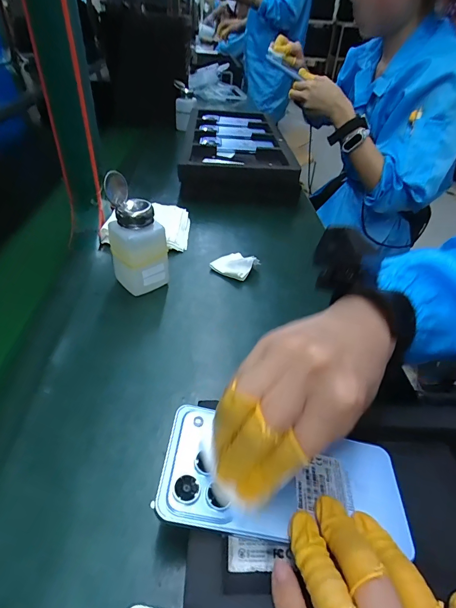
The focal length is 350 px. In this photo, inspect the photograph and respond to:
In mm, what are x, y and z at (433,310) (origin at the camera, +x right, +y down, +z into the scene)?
(153, 5, 260)

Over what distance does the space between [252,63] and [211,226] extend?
44.88 inches

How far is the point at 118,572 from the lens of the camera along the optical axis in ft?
0.70

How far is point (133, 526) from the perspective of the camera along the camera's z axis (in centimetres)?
23.3

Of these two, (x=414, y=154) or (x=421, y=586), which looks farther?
(x=414, y=154)

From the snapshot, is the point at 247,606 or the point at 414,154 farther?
the point at 414,154

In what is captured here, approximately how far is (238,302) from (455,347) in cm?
23.0

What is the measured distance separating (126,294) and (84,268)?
7.4 centimetres

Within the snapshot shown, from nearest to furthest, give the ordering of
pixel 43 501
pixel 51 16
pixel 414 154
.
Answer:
pixel 43 501 < pixel 51 16 < pixel 414 154

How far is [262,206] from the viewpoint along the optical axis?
24.29 inches

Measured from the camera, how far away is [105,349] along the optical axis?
0.35 metres

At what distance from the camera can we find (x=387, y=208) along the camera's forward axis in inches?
28.95

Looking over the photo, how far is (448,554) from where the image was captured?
22.0 cm

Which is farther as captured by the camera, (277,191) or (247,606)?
(277,191)

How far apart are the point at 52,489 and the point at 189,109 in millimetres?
909

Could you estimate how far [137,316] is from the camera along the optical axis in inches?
15.31

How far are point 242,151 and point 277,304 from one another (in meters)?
0.43

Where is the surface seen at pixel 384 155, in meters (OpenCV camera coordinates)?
(0.315, -0.297, 0.702)

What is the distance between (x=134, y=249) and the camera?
0.38 metres

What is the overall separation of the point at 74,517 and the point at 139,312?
0.686 ft

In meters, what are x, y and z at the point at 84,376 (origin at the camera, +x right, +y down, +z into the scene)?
(-0.133, 0.068, 0.323)

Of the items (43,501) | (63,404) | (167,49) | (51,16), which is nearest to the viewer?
(43,501)

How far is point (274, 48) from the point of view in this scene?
74.6cm
